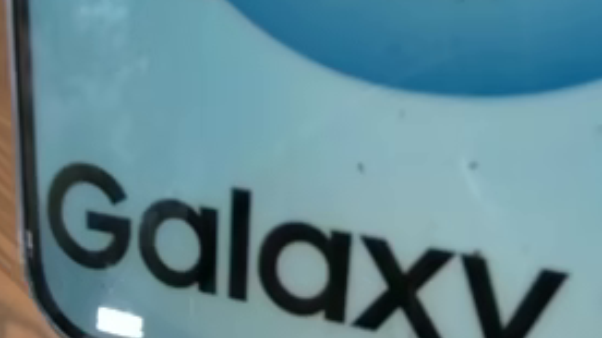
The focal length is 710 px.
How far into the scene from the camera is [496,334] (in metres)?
0.04

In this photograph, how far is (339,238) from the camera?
49 millimetres

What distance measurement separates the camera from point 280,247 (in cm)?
5.2

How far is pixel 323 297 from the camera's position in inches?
1.99

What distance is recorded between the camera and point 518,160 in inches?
1.72

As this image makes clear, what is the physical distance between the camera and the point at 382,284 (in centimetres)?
4.8

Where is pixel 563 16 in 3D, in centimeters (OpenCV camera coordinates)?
(1.5, -0.9, 4.2)

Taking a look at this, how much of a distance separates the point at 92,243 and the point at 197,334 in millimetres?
12

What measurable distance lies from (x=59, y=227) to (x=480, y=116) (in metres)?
0.04

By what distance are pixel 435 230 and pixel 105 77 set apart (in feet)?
0.09

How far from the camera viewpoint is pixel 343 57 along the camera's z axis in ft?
0.16

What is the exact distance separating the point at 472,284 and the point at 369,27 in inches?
0.71

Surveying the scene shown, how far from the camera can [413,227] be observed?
0.05 m

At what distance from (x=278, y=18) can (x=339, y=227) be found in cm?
1.5

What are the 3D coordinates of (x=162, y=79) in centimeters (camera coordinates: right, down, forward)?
(-1.0, -0.6, 5.4)

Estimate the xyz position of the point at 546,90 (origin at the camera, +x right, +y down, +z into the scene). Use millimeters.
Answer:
(15, -5, 42)

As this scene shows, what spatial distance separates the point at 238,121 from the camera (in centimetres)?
5.2

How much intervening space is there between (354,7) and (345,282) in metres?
0.02
